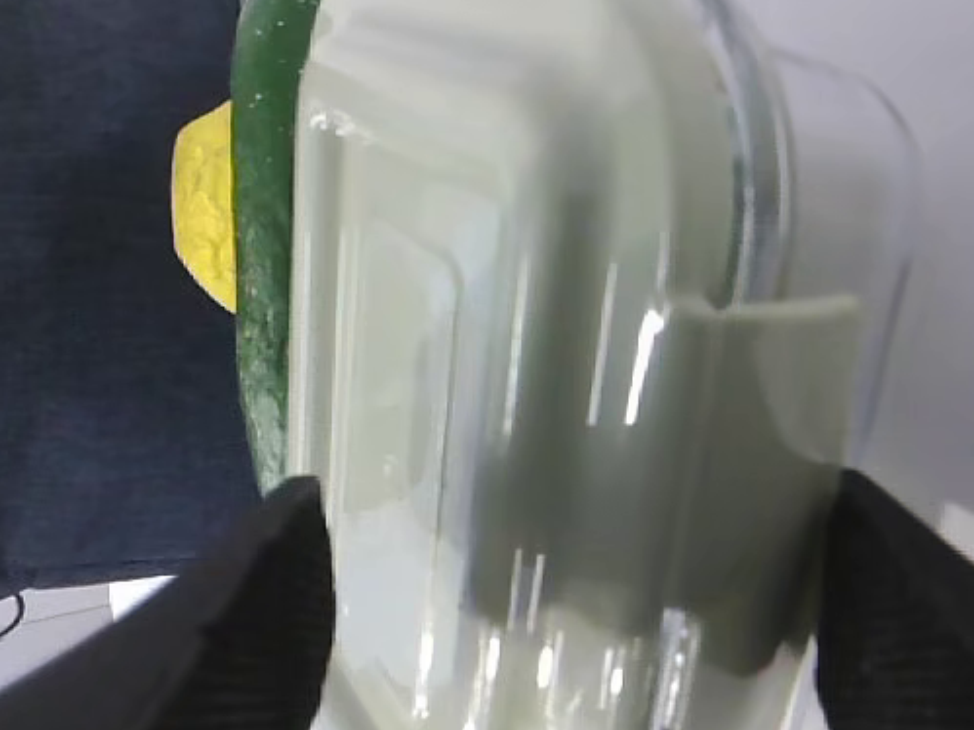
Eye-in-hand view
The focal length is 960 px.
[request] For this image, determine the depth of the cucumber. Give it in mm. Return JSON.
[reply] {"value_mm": 235}
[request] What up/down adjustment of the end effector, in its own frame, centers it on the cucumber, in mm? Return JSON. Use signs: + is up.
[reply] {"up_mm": 49}
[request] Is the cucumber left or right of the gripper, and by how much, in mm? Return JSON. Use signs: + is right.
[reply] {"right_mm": -66}
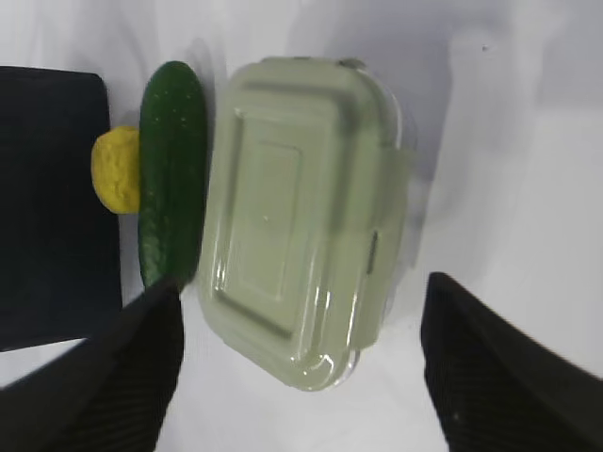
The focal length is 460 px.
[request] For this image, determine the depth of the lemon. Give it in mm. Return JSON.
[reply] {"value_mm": 349}
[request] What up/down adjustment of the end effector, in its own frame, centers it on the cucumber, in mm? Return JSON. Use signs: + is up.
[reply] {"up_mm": 6}
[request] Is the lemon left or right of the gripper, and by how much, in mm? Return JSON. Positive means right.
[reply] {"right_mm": -133}
